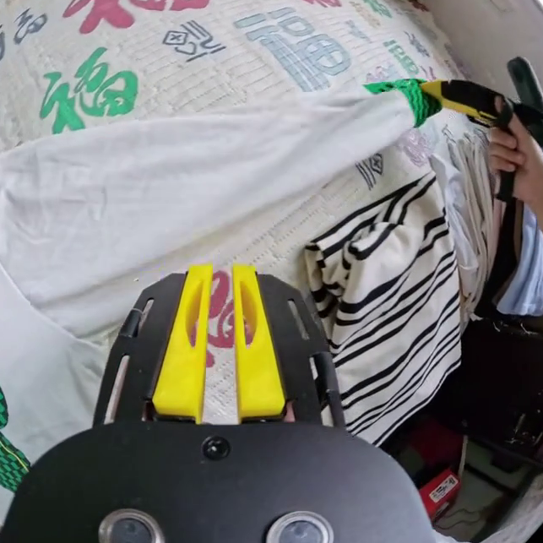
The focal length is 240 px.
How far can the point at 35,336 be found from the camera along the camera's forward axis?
18.5 centimetres

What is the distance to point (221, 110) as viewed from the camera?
9.92 inches

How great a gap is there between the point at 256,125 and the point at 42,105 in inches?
11.58

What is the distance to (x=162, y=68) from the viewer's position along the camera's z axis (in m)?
0.220

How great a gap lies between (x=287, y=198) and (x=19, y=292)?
0.363 meters

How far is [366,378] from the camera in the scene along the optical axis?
0.362 m

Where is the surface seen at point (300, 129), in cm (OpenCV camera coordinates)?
(4.5, -18.7, 28.6)

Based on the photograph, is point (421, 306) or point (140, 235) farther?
point (421, 306)

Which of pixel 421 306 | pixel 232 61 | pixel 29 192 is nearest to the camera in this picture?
pixel 29 192

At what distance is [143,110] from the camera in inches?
8.58

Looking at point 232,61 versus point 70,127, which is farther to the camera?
point 232,61

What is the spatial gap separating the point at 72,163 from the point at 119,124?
0.073 meters

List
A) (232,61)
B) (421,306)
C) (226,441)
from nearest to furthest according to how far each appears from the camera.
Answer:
(226,441) < (232,61) < (421,306)

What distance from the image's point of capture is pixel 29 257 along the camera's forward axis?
18.0 centimetres

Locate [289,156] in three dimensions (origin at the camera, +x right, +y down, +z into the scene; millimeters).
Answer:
(27, -145, 284)

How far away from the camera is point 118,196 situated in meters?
0.215

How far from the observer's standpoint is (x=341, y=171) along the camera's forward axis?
326 mm

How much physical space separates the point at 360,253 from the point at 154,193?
23.0cm

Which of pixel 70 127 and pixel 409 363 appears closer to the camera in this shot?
pixel 70 127

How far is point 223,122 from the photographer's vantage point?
250 millimetres

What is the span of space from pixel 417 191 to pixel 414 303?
0.610ft

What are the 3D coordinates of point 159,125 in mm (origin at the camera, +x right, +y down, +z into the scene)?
(-124, -172, 222)

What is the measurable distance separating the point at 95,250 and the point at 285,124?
0.282 meters
